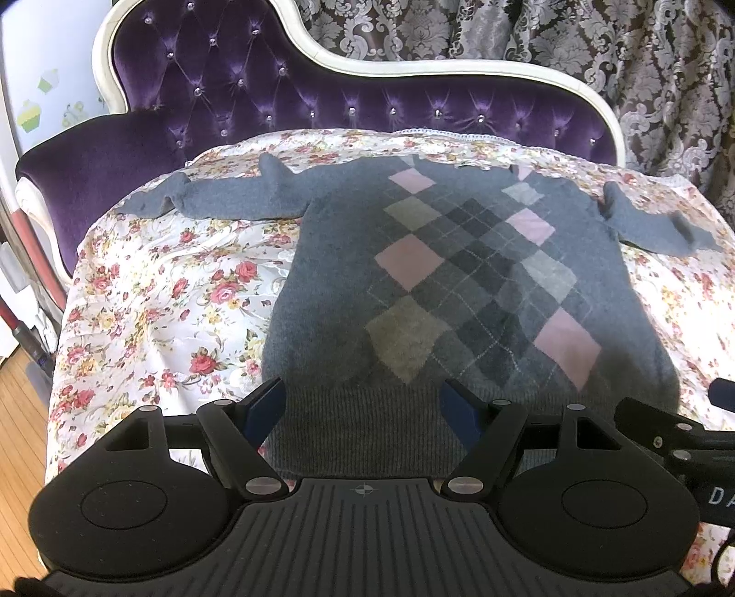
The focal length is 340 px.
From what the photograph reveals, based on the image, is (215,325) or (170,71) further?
(170,71)

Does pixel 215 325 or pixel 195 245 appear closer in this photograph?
pixel 215 325

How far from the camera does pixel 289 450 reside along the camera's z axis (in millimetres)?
181

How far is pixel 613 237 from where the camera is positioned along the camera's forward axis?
336 mm

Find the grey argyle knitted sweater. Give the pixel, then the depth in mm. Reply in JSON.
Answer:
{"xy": [460, 284], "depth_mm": 276}

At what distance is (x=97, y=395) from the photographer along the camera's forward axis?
8.01 inches

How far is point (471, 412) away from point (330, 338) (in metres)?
0.143

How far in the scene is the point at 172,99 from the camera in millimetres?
544

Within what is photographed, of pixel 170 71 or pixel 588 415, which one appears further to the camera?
pixel 170 71

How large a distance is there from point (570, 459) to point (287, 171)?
1.487ft

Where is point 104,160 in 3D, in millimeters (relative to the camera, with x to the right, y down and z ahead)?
(-467, -264, 439)

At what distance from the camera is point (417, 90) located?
614 millimetres

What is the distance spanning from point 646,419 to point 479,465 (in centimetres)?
9.5

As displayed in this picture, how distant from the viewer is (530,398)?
19.3cm

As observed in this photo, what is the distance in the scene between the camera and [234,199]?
408mm

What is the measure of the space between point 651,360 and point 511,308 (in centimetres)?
13.8

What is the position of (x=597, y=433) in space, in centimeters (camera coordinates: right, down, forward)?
(6.4, 3.5, 7.3)

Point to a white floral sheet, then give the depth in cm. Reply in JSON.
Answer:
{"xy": [151, 293], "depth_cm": 32.8}

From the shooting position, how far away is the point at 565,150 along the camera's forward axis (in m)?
0.611
